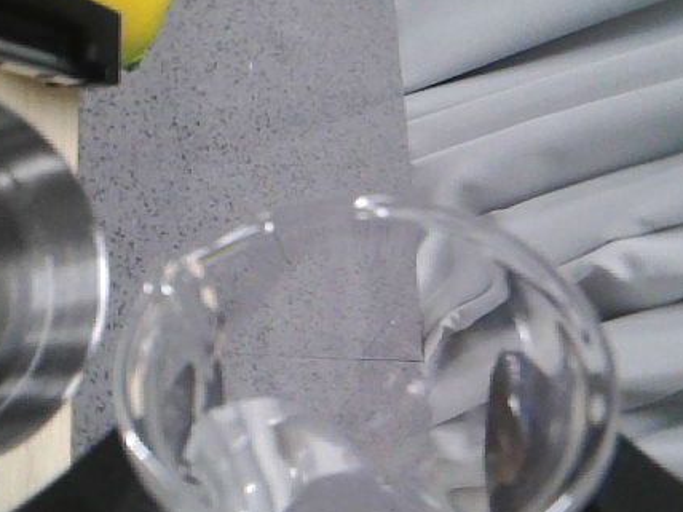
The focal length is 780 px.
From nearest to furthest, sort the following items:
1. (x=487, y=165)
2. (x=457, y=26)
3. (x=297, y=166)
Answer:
(x=297, y=166)
(x=487, y=165)
(x=457, y=26)

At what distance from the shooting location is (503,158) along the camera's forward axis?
0.533 meters

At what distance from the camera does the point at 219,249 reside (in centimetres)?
8.2

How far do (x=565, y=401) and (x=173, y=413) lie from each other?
0.044 metres

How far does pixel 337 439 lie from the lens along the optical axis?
105 millimetres

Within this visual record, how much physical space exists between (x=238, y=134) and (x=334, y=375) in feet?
0.996

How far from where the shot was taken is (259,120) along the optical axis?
41.6 cm

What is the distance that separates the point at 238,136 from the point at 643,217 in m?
0.249

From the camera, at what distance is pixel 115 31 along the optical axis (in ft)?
0.606

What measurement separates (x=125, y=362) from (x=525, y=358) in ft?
0.137

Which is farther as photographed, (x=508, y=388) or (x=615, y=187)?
(x=615, y=187)

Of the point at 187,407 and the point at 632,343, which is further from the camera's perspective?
the point at 632,343

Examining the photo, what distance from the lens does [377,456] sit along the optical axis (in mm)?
103

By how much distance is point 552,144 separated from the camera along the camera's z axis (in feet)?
1.688

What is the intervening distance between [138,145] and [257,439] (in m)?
0.252

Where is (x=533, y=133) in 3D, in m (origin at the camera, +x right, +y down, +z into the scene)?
(0.130, -0.083, 0.520)

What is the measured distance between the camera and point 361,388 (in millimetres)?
108

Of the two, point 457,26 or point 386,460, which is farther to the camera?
point 457,26

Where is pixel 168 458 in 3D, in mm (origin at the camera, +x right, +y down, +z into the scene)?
(-18, 21, 86)

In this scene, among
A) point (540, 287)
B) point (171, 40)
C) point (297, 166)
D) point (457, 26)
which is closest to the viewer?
point (540, 287)

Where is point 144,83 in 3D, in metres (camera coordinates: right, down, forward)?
(-0.087, -0.076, 0.342)

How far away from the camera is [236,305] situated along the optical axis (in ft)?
0.304

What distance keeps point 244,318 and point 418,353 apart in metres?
0.025
